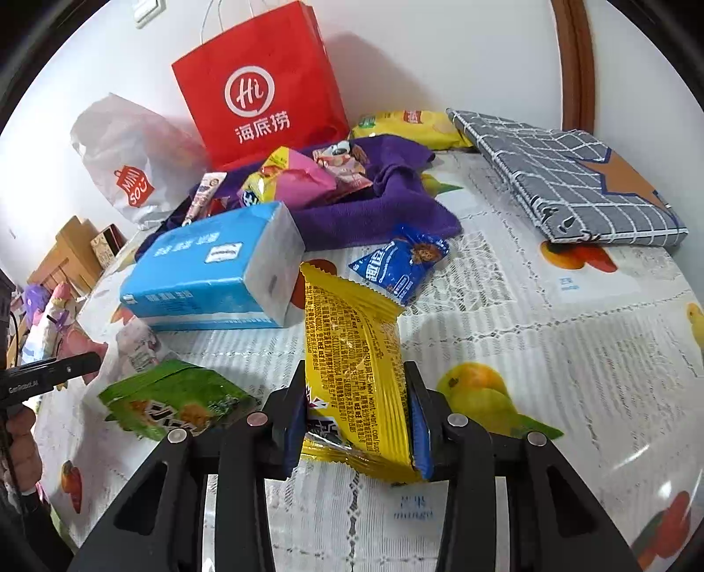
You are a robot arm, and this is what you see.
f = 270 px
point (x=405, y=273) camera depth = 17.9 centimetres
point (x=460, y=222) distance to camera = 22.1 centimetres
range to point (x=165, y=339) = 20.3 centimetres
